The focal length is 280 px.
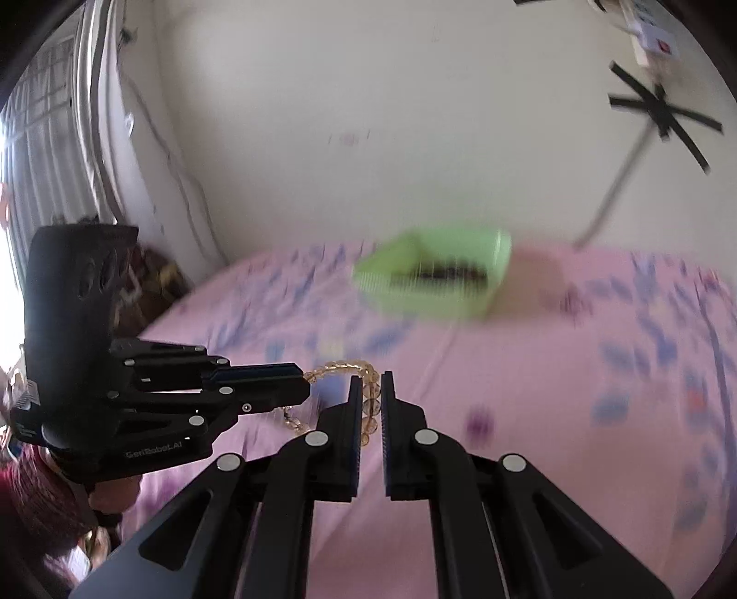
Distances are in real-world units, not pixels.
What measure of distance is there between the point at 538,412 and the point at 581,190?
31.6 centimetres

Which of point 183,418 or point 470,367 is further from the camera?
point 470,367

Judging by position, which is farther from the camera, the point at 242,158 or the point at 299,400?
the point at 242,158

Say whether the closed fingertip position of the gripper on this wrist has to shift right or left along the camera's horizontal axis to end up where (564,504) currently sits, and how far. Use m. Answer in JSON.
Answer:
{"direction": "right", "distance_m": 0.046}

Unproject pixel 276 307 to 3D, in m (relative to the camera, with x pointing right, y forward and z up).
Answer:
(-0.146, 0.423, 0.012)

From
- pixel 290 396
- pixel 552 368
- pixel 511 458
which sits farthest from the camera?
pixel 552 368

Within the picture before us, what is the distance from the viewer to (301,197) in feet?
1.766

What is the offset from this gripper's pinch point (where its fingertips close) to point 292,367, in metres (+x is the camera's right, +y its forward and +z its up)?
(-0.046, 0.030, 0.006)

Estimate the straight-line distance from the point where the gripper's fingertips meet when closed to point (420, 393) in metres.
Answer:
0.115

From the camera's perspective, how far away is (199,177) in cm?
64.2

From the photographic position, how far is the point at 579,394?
0.178 metres

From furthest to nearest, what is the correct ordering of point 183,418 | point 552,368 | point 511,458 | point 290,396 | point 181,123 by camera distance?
point 181,123 > point 552,368 > point 290,396 > point 183,418 > point 511,458

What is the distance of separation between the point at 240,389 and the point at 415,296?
204 millimetres

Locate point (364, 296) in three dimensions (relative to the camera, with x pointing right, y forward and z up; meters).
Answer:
(-0.007, 0.385, 0.024)

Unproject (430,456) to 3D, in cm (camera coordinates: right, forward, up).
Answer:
(1.7, 7.0, -3.9)

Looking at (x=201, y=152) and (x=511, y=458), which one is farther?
(x=201, y=152)

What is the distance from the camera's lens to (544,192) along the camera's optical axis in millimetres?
318

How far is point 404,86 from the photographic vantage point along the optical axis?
313mm

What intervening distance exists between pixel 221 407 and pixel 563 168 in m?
0.445

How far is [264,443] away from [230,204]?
0.655 m

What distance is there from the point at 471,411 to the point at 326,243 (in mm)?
482

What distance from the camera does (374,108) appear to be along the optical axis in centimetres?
35.8

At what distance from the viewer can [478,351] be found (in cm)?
25.3

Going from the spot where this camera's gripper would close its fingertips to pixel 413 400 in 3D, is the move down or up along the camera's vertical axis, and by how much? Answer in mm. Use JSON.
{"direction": "down", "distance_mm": 35}

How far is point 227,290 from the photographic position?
0.540m

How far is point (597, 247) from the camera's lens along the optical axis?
31.5cm

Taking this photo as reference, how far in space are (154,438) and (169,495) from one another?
0.681 feet
